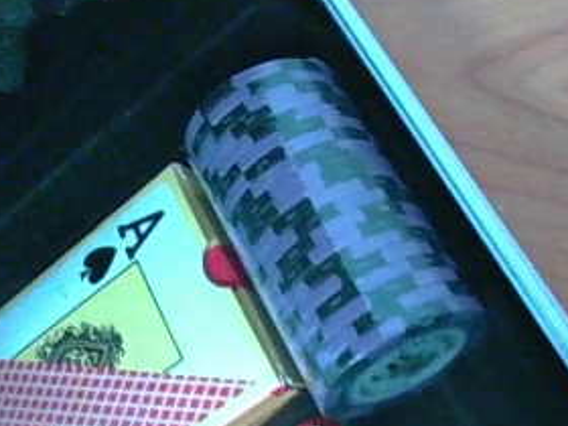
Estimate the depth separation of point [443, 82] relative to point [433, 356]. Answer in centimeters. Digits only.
4.2
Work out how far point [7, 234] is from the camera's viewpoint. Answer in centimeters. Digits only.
21.3
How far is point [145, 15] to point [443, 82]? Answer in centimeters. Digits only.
7.3
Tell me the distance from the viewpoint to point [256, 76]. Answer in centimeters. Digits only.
17.8
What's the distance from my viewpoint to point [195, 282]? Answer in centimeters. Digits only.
18.9
